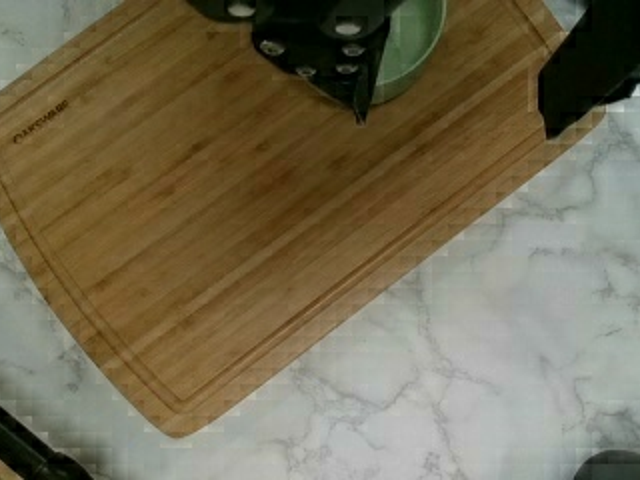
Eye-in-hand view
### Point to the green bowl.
(411,47)

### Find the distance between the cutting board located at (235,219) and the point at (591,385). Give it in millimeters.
The estimated distance from the point at (591,385) to the cutting board located at (235,219) is 285 millimetres.

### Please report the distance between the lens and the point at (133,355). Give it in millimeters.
The distance from the camera to the point at (133,355) is 442 millimetres.

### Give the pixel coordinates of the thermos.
I don't see any thermos in this image.

